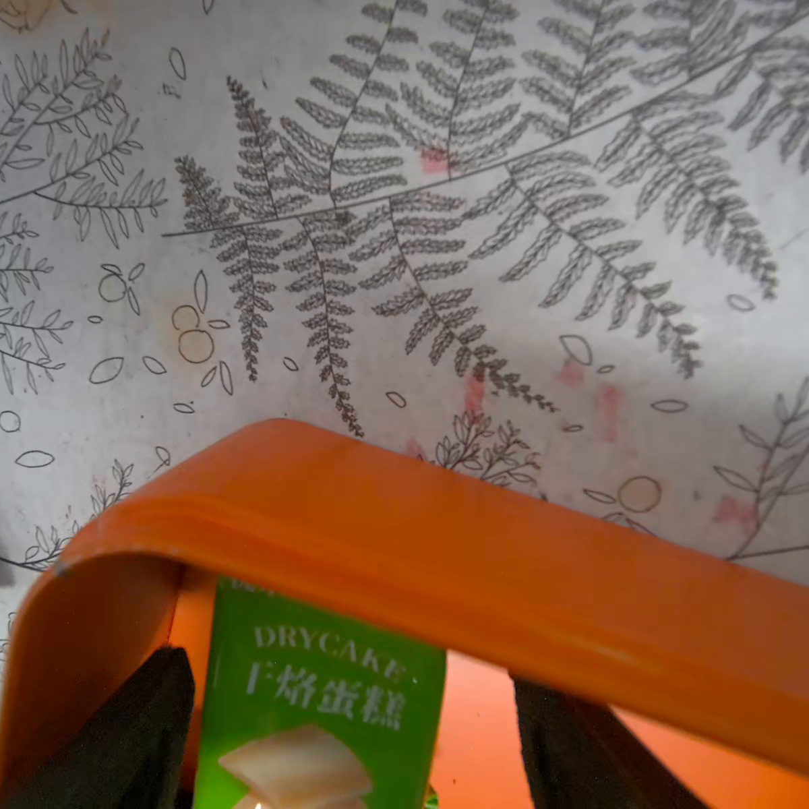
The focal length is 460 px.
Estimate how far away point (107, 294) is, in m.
0.110
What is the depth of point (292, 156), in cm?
10.0
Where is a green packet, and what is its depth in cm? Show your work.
Pixel: (323, 695)
Opposite edges: (206, 692), (439, 718)
Span in pixels = sqrt((439 - 206)^2 + (718 - 692)^2) = 234 px
Actual span: about 4.2 cm
Distance from the camera = focal length * actual span / span in pixels = 460 * 4.2 / 234 = 8.3 cm
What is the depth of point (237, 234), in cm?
10.4
